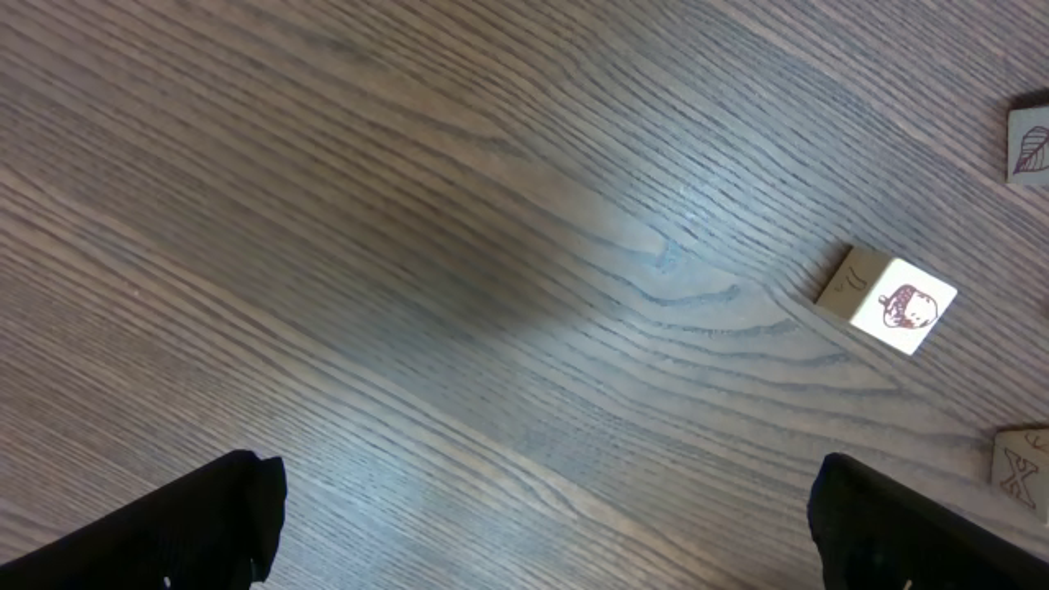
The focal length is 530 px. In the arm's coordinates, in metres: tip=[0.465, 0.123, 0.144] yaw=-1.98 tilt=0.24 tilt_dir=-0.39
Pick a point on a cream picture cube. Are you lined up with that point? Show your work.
Cream picture cube: pixel (1021, 444)
Going straight down, the gripper lands at: (526, 301)
Gap right in the picture ~ 0.227 m
Gap up in the picture ~ -0.061 m
Picture right, in the arm's axes = (cos(yaw), sin(yaw)) = (cos(-1.98), sin(-1.98)) = (-0.398, -0.917)
Picture up, in the arm's axes = (-sin(yaw), cos(yaw)) = (0.917, -0.398)
Move = gap right * picture right + gap up * picture up = 0.227 * (-0.398, -0.917) + (-0.061) * (0.917, -0.398) = (-0.146, -0.184) m
Goal = tip + move = (0.465, 0.123) + (-0.146, -0.184) = (0.319, -0.061) m
Length of the move = sqrt((-0.146)**2 + (-0.184)**2) = 0.235 m
Lined up (within 0.02 m)? 0.235 >= 0.02, so no
